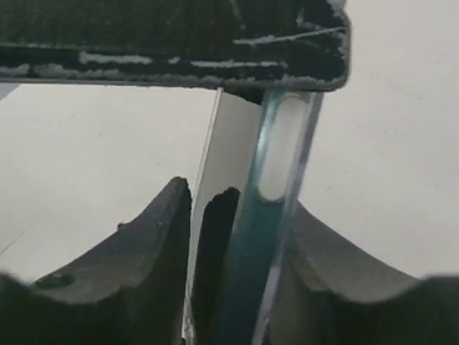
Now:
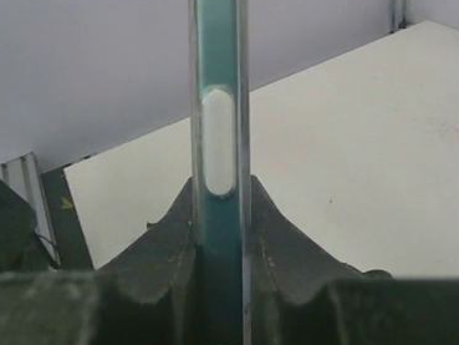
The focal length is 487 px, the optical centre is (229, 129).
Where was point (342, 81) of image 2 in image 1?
hidden
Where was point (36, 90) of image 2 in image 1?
out of view
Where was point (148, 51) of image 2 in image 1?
out of view
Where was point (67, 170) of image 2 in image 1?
out of view
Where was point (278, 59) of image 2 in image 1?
out of view
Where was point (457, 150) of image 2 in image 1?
hidden
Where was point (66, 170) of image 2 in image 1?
out of view
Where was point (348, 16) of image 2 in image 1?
out of view
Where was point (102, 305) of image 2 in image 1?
on the gripper
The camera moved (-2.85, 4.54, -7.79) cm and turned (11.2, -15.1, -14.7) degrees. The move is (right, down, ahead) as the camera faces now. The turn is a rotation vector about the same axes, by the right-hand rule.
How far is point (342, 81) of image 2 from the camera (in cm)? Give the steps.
In image 1: hidden, so can't triangulate
Depth: about 78.0 cm
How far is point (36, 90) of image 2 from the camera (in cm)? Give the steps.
In image 1: out of view, so can't triangulate
Depth: about 71.9 cm
